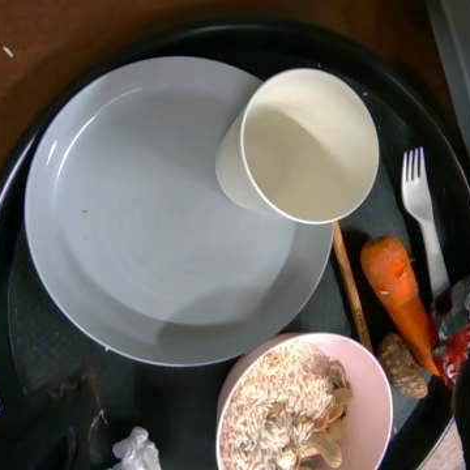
the white tissue wad at 135,449 alignment move from the gripper axis: 8.5 cm to the left, 15.2 cm down.
TCP approach distance the white tissue wad at 135,449: 9.8 cm.
the black tray at 30,347 left/right of gripper: Left.
planar end effector move to the bowl at 363,444: 5.8 cm to the right, 18.3 cm down.
jaw tips to the bowl at 363,444 forward along the approach axis: 12.6 cm.
